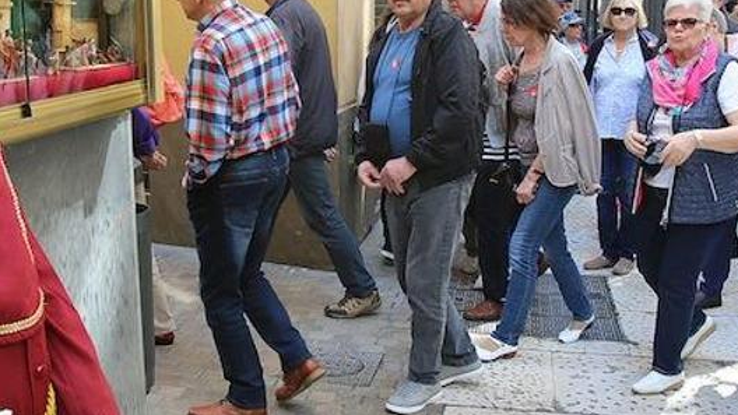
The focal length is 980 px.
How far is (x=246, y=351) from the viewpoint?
4.25m

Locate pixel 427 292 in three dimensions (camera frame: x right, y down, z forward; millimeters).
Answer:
(257, 378, 4361)

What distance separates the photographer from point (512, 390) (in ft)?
15.7

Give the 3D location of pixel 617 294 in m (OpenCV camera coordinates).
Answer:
(1.61, 0.56, 6.38)

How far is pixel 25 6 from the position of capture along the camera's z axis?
2335 millimetres

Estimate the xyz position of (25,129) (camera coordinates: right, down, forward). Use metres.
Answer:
(-0.76, -0.17, 2.14)

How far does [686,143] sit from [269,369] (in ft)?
7.66

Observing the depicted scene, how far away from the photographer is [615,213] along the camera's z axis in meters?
6.93

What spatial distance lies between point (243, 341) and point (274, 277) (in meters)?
2.52

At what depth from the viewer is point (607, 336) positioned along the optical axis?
5592 mm

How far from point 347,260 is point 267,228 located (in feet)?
5.29

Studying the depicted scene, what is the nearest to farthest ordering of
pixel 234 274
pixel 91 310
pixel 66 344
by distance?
pixel 66 344, pixel 91 310, pixel 234 274

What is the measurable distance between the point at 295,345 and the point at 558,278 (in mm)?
1736

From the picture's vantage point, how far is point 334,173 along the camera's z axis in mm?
7090

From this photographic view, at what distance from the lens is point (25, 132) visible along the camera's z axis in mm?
2143

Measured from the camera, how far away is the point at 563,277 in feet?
17.8

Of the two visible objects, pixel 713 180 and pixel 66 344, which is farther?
pixel 713 180

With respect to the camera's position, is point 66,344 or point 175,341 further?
point 175,341

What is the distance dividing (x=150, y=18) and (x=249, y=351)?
1.81 metres

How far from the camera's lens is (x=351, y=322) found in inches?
229

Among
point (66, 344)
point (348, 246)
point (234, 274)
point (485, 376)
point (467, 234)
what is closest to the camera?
point (66, 344)

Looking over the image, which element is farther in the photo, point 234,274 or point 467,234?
point 467,234

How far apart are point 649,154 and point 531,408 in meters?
1.30
